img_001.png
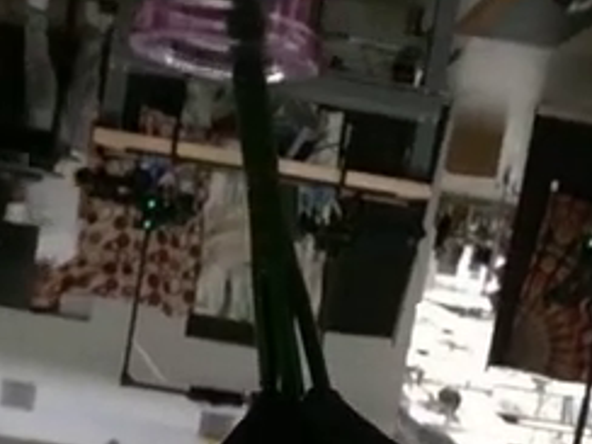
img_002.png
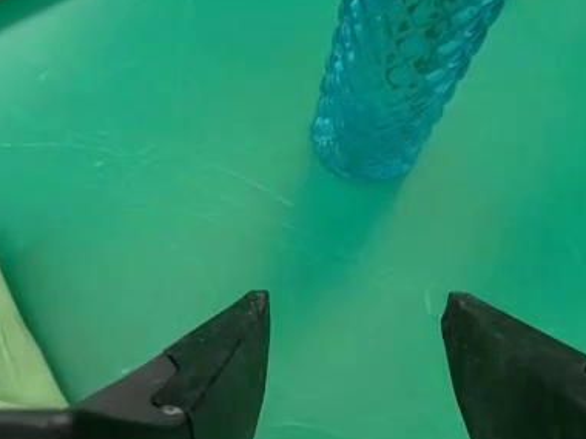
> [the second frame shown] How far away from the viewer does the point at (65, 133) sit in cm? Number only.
22
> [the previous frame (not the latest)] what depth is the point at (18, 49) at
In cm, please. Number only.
308
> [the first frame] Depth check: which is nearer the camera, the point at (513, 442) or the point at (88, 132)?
point at (88, 132)
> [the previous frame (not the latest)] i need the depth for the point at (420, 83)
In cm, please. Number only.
307
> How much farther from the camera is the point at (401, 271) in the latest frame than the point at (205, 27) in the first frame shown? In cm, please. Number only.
10
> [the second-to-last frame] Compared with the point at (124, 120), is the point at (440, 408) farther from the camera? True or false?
true
